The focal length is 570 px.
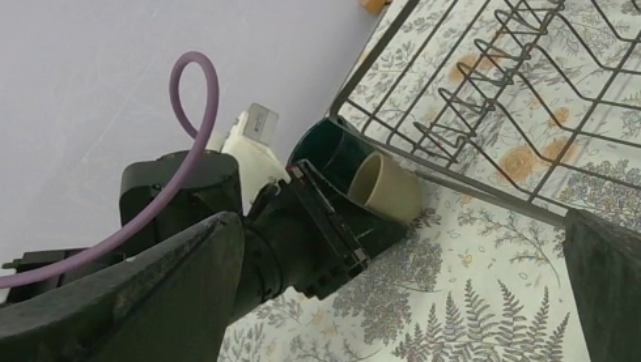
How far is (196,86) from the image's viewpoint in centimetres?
82.4

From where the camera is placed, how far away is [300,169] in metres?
0.448

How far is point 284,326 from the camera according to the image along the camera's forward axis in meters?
0.612

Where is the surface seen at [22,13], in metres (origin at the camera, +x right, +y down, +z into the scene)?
(-0.346, -0.199, 0.712)

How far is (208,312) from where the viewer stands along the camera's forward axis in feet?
0.432

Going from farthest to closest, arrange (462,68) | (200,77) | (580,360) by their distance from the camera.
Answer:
(200,77) → (462,68) → (580,360)

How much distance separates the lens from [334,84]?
3.064 feet

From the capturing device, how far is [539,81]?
50.9 centimetres

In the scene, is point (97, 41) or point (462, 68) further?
point (97, 41)

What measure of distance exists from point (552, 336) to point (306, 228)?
190mm

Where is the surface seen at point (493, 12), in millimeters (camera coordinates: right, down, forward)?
(203, -198, 633)

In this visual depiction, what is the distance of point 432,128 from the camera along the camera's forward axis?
0.563 meters

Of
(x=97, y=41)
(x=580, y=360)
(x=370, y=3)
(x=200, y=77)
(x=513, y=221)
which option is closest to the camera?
(x=580, y=360)

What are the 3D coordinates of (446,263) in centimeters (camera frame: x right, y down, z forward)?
(10.9, 7.0, 47.7)

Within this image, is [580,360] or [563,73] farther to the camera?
[563,73]

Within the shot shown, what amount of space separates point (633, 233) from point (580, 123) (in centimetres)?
10.1

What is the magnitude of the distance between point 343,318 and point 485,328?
16.8cm

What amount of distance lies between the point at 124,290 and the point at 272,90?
79.7cm

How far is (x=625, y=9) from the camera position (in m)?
0.470

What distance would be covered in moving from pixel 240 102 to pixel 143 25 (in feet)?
0.542

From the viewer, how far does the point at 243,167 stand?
17.08 inches

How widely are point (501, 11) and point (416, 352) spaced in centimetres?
39.1

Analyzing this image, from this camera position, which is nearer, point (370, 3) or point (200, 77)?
point (200, 77)
